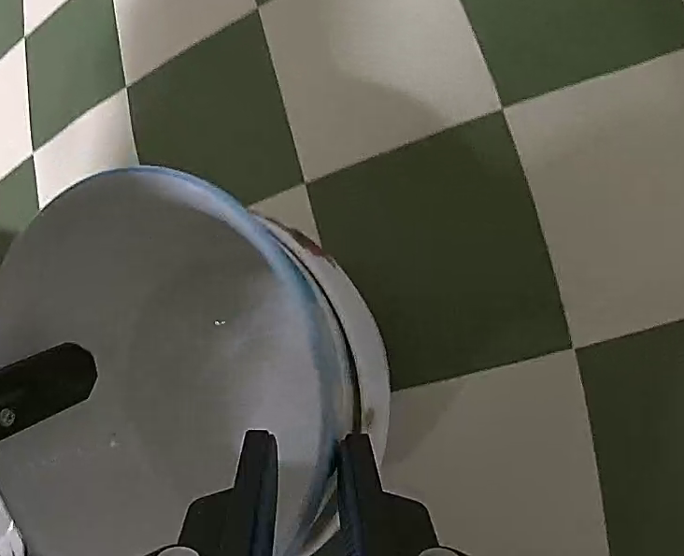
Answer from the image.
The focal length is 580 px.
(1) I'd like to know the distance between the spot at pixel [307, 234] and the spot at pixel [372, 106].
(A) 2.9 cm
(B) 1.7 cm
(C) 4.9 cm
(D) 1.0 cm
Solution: C
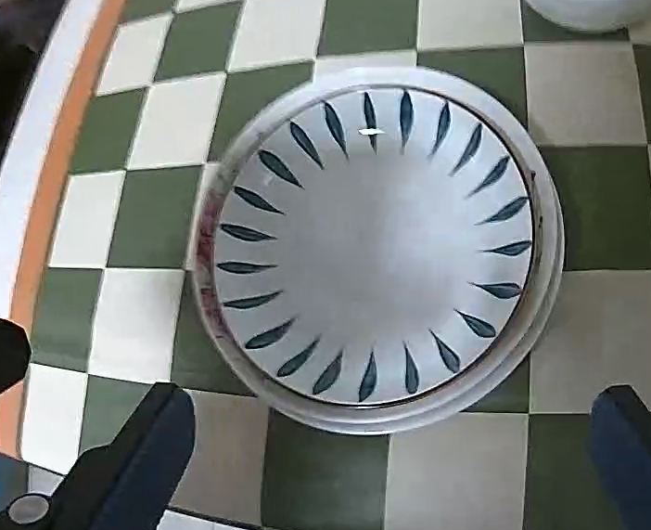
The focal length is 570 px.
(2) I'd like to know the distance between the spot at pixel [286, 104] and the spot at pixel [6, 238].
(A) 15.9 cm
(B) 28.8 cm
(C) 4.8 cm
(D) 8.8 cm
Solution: B
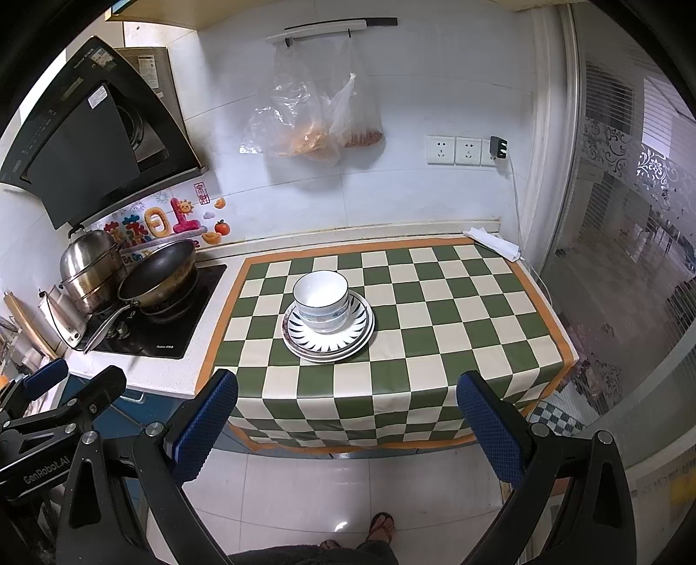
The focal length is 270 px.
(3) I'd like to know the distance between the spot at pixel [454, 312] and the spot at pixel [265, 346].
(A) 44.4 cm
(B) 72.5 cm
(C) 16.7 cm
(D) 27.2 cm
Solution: A
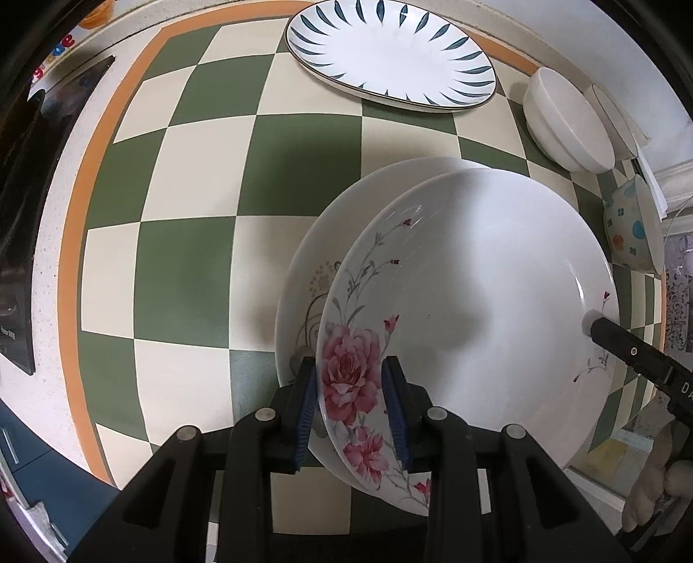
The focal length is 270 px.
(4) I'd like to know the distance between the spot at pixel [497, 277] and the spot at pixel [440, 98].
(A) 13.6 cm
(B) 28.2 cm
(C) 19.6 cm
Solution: A
